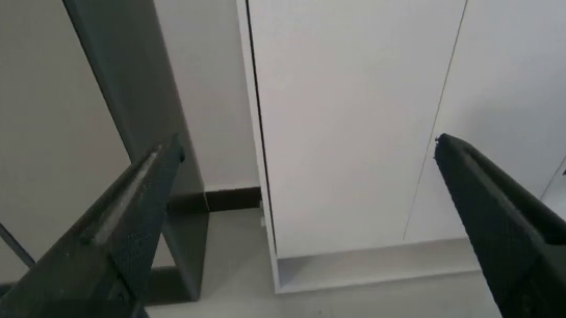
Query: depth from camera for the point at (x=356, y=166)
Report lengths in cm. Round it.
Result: 57 centimetres.
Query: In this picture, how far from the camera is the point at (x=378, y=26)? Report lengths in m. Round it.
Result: 0.43 metres.
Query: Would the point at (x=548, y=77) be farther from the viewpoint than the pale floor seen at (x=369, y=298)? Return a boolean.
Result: False
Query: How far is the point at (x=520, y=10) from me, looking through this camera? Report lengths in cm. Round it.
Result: 42 centimetres.
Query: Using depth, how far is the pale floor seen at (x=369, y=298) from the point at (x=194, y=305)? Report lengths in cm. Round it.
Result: 36 centimetres.
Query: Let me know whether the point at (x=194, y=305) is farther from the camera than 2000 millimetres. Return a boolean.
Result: False
